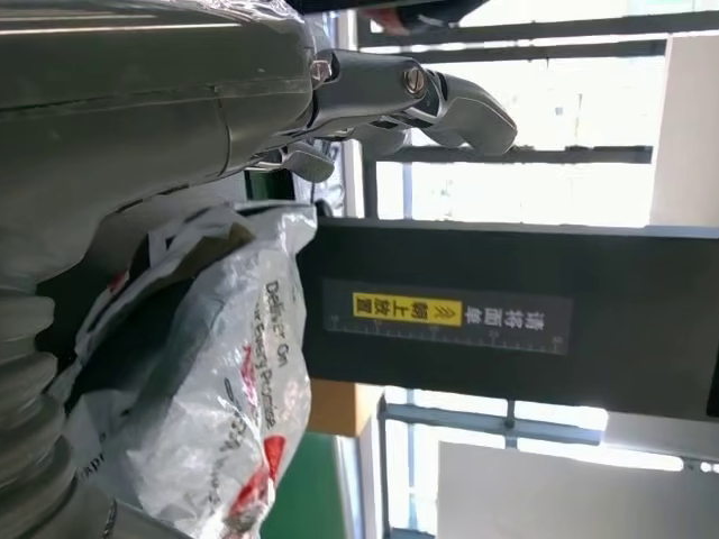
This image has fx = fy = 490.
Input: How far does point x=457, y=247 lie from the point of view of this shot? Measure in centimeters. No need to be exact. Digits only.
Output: 34
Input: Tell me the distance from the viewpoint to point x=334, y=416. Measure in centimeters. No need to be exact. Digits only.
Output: 54
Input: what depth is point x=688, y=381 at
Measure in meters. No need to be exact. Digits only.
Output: 0.32
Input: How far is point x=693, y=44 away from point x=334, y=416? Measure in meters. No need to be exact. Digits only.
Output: 1.80
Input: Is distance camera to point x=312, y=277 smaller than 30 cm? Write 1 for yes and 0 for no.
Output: 0
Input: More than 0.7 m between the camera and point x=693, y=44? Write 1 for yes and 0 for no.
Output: 1
